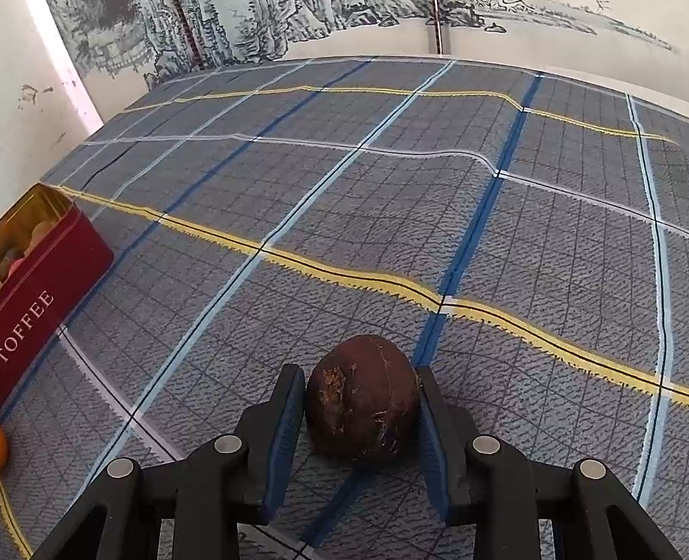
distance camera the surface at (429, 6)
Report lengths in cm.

43.4cm

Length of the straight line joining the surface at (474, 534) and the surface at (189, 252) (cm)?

20.0cm

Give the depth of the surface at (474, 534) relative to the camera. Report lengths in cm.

8.8cm

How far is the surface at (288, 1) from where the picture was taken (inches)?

19.3in

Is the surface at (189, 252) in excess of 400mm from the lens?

No

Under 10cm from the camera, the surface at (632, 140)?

No

